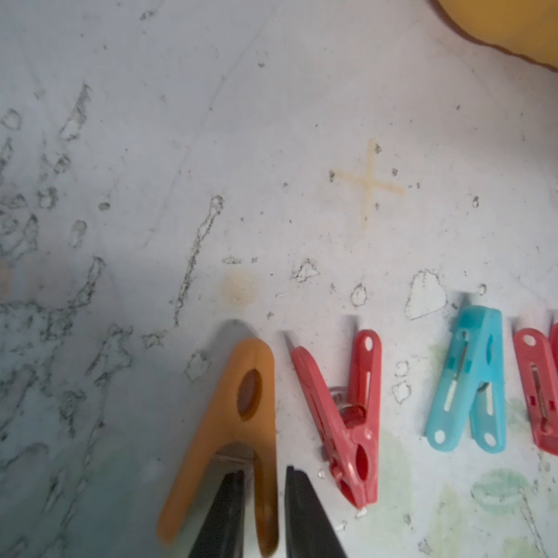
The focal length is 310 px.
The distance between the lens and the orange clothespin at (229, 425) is 9.4 cm.
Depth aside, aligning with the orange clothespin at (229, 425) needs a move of 1.1 cm to the left and 1.4 cm up.
